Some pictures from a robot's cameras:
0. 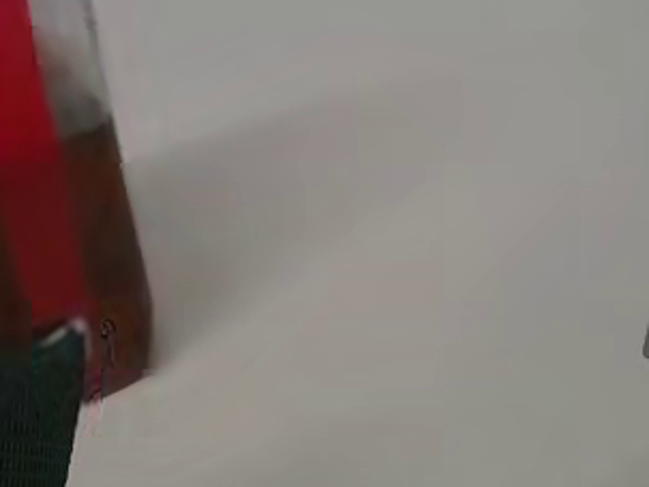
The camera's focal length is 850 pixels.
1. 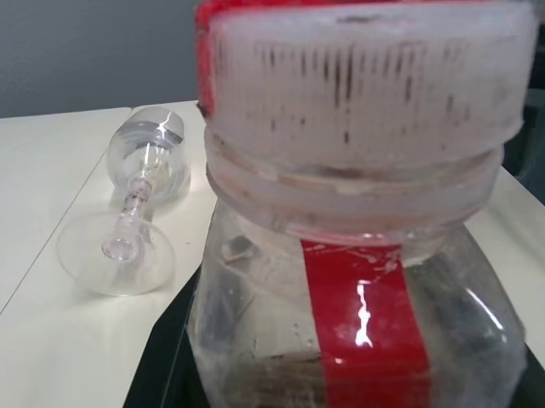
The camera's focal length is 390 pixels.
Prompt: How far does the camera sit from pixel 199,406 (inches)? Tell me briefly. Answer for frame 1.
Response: Estimated at 2.5 inches.

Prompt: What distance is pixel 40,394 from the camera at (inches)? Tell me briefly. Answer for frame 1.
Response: Pixel 40,394 sits about 7.9 inches away.

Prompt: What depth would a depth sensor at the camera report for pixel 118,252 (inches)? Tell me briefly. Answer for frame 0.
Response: Its depth is about 6.3 inches.

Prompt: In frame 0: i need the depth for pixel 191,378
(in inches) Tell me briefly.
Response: 6.7 inches or so.

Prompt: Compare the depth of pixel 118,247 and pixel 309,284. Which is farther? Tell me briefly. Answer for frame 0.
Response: My answer is pixel 309,284.

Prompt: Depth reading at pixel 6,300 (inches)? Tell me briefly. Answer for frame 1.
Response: It's 10.2 inches away.

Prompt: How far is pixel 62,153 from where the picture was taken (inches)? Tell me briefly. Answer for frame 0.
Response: About 5.7 inches.

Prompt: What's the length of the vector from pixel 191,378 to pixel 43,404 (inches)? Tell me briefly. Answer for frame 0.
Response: I get 3.4 inches.

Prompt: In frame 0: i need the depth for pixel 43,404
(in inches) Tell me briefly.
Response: Depth: 3.3 inches.

